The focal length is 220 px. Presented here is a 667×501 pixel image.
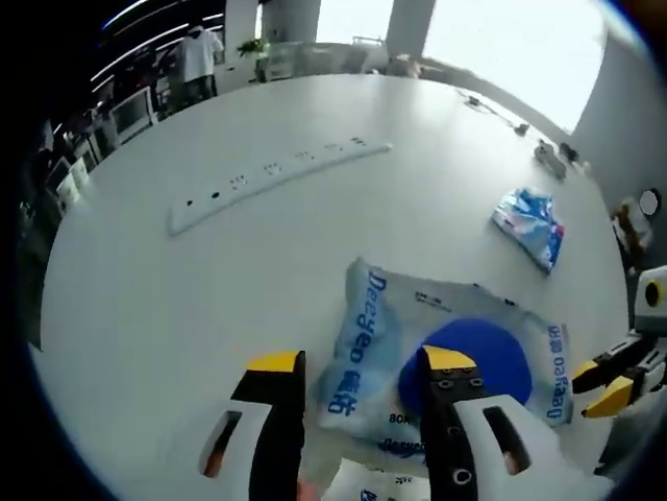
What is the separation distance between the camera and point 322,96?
0.41m

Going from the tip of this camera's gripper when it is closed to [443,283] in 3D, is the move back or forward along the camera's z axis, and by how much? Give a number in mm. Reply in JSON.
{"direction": "forward", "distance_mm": 26}

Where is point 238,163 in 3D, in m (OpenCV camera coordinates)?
(-0.147, -0.118, 0.233)

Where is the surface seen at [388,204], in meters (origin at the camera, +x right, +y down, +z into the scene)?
(0.033, -0.053, 0.213)

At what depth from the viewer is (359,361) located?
0.11 metres

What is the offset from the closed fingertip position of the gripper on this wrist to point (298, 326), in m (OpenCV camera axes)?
(-0.035, -0.005, 0.014)

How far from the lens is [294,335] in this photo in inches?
5.27

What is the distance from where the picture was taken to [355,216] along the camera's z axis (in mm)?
198

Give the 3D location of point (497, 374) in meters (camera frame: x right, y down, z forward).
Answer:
(0.100, 0.082, 0.116)

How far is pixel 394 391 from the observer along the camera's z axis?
0.363 feet

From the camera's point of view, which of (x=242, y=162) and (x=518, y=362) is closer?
(x=518, y=362)

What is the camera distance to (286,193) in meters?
0.21

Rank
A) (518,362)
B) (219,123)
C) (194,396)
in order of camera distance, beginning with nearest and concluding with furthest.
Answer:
(194,396), (518,362), (219,123)

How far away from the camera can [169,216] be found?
176mm

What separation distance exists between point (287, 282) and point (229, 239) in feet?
0.23

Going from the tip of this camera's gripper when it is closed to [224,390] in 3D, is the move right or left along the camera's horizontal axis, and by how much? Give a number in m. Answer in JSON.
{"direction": "left", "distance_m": 0.081}

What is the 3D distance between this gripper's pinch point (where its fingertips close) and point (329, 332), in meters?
0.02

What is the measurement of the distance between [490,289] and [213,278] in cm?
23.3

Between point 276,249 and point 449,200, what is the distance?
19.1 centimetres

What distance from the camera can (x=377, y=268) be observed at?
0.15 metres

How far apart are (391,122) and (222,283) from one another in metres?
0.37

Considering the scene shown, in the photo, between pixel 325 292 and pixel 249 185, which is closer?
pixel 325 292

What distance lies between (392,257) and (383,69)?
6.929ft

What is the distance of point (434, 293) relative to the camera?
146mm

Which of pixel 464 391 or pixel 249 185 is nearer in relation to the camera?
pixel 464 391

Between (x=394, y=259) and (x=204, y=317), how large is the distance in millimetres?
154

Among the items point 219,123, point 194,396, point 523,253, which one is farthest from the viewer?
point 219,123
